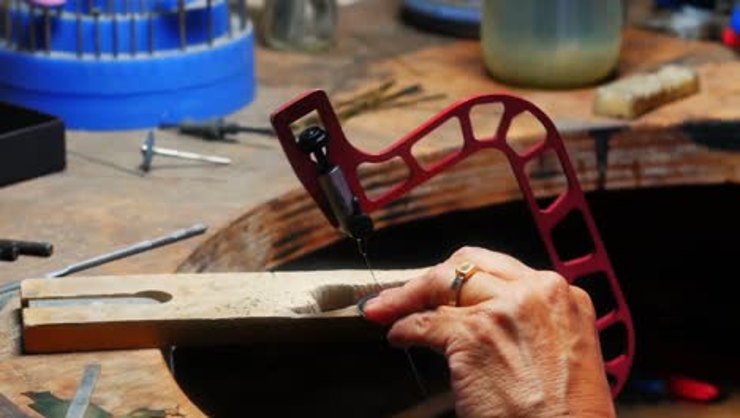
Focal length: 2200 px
Q: whats closer to the camera the red plastic handle tool @ column 468, row 148 or the metal rod @ column 188, row 155
Answer in JSON.
A: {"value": "red plastic handle tool"}
Q: What distance is the thin wire @ column 408, row 353 from the camera at in centimetres? Answer in JSON.
A: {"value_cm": 105.8}
Q: Has the spot at pixel column 125, row 312 got more than 170 cm of space between it and the camera? Answer in JSON.
A: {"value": false}
